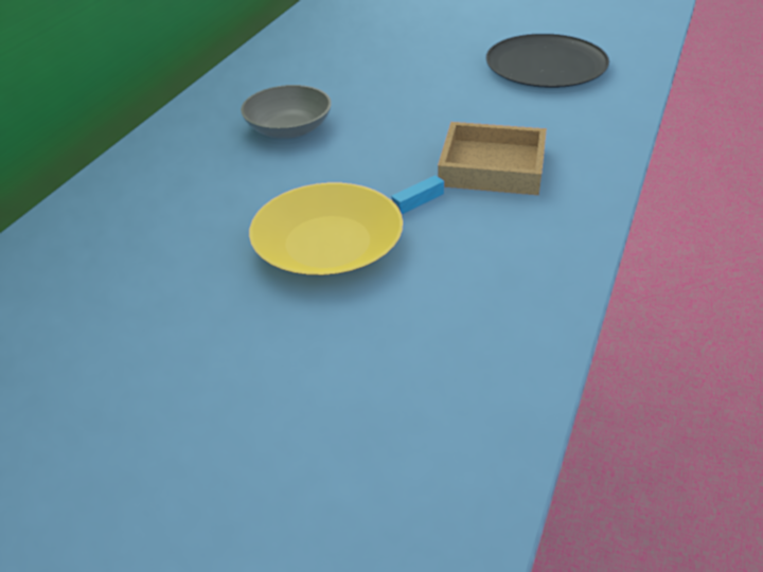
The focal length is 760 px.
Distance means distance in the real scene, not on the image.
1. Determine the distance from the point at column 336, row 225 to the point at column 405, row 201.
7.8 cm.
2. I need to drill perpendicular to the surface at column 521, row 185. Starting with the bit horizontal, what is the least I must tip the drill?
0 degrees.
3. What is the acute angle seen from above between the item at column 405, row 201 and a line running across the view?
38 degrees.
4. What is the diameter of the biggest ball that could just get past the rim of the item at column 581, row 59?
16.6 cm.
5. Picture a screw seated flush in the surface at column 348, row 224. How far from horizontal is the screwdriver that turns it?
89 degrees.
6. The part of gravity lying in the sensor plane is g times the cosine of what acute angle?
41 degrees.
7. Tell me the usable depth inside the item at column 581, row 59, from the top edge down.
0.9 cm.
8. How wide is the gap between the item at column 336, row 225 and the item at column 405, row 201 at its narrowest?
1.3 cm.
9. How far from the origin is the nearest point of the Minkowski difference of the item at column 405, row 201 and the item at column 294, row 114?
17.2 cm.
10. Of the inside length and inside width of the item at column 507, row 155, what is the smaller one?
8.5 cm.
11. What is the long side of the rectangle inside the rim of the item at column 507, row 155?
9.9 cm.
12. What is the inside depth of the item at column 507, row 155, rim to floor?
2.1 cm.
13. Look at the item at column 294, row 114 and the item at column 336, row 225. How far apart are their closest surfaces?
12.1 cm.
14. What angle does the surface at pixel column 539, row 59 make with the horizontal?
0 degrees.
